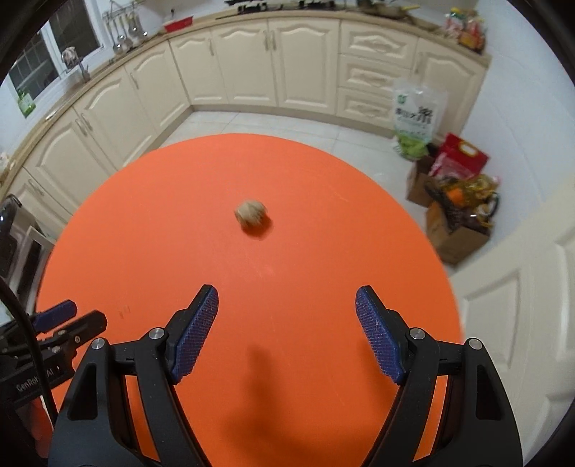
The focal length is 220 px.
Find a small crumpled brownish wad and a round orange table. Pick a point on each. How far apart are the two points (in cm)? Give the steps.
Small crumpled brownish wad: pixel (251, 212), depth ~ 19.0 cm
Round orange table: pixel (151, 223), depth ~ 22.0 cm
Gap across the image ~ 12.3 cm
Depth gap = 22.0 - 19.0 = 3.0 cm
Total distance = sqrt(gap across the image**2 + depth gap**2) = sqrt(12.3**2 + 3.0**2) = 12.7 cm
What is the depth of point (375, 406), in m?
0.122
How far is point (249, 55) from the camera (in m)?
1.099
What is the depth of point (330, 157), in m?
0.247
